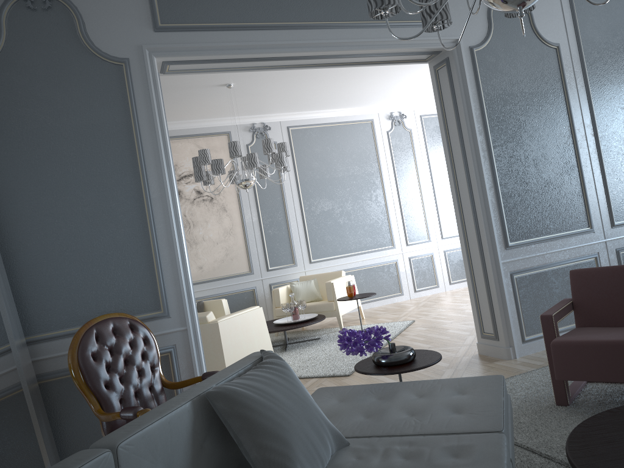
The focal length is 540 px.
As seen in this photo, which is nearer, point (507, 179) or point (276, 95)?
point (507, 179)

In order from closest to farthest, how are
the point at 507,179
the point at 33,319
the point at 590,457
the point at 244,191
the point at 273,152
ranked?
1. the point at 590,457
2. the point at 33,319
3. the point at 507,179
4. the point at 273,152
5. the point at 244,191

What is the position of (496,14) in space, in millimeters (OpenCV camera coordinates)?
(1334, -1512, 3896)

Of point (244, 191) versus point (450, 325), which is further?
point (244, 191)

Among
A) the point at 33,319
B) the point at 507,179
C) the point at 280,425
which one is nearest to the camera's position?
the point at 280,425

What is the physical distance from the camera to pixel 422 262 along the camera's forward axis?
768 cm

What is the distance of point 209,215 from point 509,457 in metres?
5.59

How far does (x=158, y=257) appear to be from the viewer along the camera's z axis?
294 centimetres

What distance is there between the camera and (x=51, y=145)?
9.23ft

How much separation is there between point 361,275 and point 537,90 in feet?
12.8

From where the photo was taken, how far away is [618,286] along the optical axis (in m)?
2.80

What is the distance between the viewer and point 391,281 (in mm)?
7483

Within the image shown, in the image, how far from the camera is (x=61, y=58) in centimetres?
287

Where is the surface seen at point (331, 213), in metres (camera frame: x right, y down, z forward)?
(0.26, -0.15, 7.27)

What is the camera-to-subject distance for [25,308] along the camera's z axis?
2.71 meters

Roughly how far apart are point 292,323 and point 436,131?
4.03 m

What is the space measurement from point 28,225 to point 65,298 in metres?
0.42

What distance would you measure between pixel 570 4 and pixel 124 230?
3.67 meters

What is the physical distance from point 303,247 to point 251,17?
13.6 ft

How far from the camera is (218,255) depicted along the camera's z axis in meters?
6.70

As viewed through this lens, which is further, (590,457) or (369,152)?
(369,152)

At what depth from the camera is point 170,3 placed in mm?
3095

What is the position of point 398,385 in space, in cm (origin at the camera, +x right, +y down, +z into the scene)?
(36, 66, 223)
